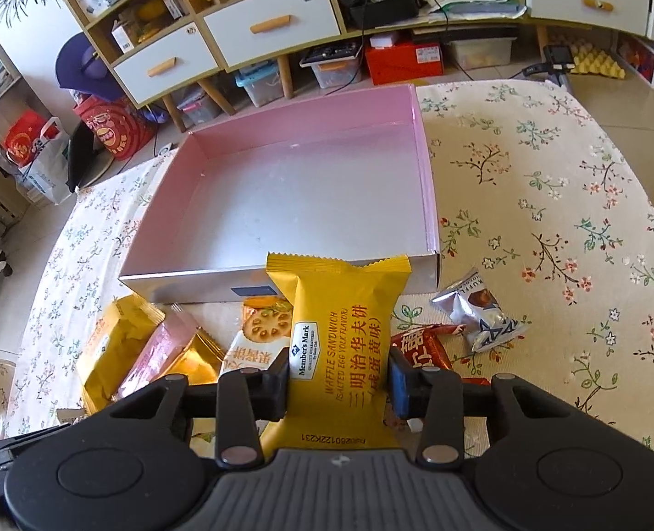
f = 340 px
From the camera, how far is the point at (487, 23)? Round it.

71 centimeters

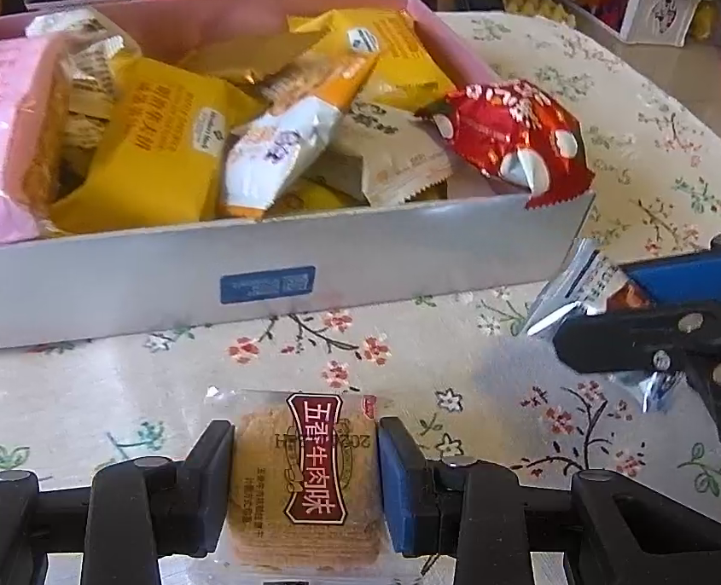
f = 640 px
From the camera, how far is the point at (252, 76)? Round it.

26 centimeters

